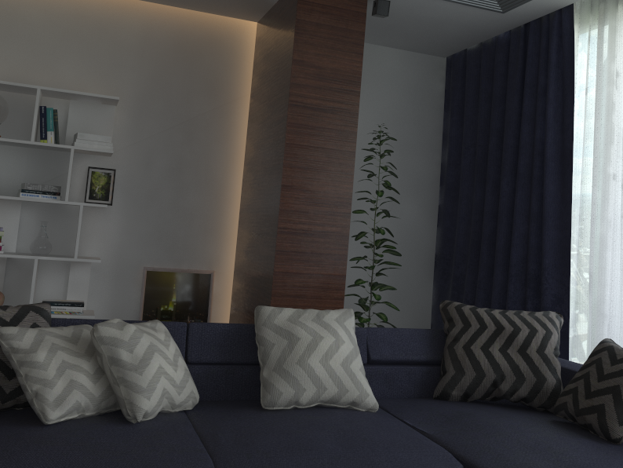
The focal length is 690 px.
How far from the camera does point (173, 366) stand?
2.71 m

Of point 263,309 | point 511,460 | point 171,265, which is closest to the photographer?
point 511,460

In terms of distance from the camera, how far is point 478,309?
132 inches

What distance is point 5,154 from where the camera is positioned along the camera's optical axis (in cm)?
468

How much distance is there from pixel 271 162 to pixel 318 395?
1.89 m

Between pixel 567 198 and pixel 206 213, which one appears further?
pixel 206 213

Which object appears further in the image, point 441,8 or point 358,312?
point 358,312

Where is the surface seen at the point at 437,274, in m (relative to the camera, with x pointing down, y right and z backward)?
(0.32, 1.00, -5.51)

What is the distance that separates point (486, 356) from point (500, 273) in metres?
1.59

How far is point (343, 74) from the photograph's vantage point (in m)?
4.19

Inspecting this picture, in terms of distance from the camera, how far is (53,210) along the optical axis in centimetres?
479

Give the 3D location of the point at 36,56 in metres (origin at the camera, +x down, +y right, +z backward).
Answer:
(-1.21, -1.87, -4.72)

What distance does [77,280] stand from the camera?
190 inches

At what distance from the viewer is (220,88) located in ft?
16.8

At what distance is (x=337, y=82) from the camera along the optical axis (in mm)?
4180

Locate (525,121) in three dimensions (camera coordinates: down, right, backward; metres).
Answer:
(-0.74, 1.42, -4.49)

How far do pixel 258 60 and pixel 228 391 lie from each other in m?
2.71

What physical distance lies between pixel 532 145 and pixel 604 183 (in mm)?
670

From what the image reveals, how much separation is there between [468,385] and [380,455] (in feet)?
2.97

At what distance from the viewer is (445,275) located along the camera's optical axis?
544 centimetres

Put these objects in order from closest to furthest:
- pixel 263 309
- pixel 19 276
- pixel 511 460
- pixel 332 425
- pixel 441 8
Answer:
1. pixel 511 460
2. pixel 332 425
3. pixel 263 309
4. pixel 441 8
5. pixel 19 276

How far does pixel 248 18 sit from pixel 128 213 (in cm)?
165

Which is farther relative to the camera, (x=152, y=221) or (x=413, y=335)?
(x=152, y=221)
